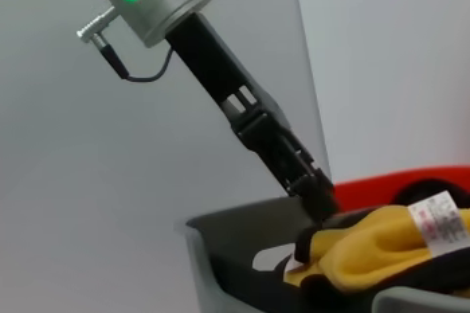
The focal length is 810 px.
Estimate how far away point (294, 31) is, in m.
0.907
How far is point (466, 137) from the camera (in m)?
0.688
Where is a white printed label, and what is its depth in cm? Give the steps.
Location: (438, 223)
Edge pixels: (422, 234), (460, 216)
Apparent size = √((460 - 422)² + (234 - 216)²) = 42 px
Physical size ≈ 2.2 cm
Depth = focal length · physical size / apparent size = 810 · 2.2 / 42 = 42.4 cm
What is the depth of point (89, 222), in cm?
80.8
